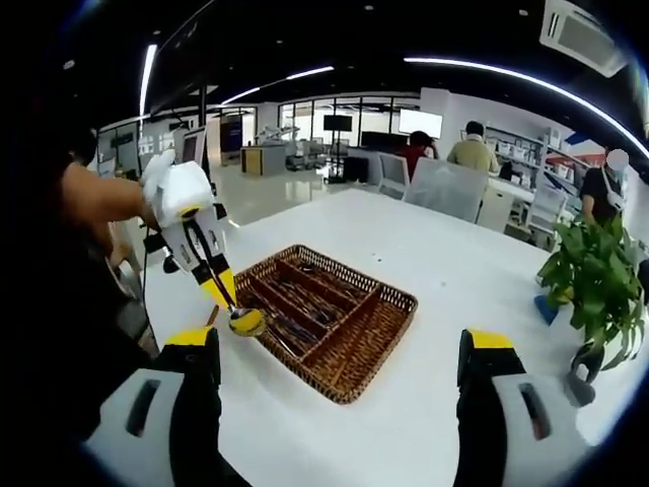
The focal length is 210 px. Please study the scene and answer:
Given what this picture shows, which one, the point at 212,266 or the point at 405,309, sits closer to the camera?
the point at 212,266

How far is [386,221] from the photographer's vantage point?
3.051ft

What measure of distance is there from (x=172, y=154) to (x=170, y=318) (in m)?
0.389

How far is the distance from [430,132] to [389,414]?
3203 mm

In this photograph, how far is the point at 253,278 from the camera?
46.2 centimetres

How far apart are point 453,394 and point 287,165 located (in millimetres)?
5983

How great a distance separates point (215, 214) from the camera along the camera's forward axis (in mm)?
244

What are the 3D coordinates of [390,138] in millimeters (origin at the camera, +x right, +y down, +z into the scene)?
(1275, -2269, 4480)

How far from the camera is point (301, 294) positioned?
1.526ft

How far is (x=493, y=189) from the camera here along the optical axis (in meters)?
2.089

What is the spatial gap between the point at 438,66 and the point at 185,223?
492.1 centimetres

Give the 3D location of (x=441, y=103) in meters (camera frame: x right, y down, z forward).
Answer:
(2.588, -3.243, 4.037)

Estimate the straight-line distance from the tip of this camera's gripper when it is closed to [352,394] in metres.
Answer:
0.198

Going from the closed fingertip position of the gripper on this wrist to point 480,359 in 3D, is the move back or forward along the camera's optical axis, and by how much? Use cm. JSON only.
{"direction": "back", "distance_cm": 5.8}

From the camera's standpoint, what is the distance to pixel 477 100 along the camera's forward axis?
350.1cm

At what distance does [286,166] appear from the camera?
5.550m

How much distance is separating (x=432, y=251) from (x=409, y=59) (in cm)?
401.3

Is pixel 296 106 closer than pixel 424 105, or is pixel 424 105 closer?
pixel 424 105

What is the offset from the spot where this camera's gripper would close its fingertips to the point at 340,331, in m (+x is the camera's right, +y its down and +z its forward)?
(-0.003, 0.115, 0.231)

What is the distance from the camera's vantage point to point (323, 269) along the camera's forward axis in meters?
0.542

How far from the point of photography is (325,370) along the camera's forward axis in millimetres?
305

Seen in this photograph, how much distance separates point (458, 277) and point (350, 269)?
36.4cm

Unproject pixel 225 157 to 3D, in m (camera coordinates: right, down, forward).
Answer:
(-3.545, -2.533, 5.908)

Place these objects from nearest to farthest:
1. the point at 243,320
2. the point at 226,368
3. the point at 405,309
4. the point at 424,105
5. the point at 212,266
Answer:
the point at 243,320, the point at 212,266, the point at 226,368, the point at 405,309, the point at 424,105

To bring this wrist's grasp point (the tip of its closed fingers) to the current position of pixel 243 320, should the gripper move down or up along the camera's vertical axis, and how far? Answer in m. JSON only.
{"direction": "down", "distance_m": 0.040}

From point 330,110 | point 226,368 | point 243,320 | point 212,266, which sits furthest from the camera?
point 330,110

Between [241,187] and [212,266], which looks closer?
[212,266]
